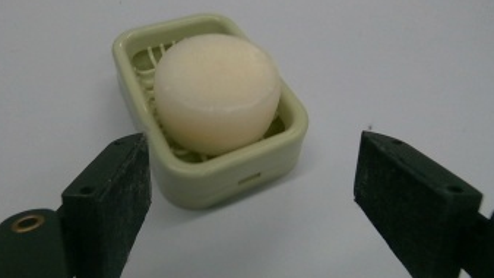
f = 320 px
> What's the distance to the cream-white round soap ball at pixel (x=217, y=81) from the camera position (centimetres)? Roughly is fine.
About 16 centimetres
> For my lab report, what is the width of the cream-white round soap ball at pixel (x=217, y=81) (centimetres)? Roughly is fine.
About 6 centimetres
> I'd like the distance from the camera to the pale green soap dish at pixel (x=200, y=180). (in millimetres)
About 150 millimetres
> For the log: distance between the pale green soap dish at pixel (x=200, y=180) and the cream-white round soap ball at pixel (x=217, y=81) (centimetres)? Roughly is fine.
About 5 centimetres
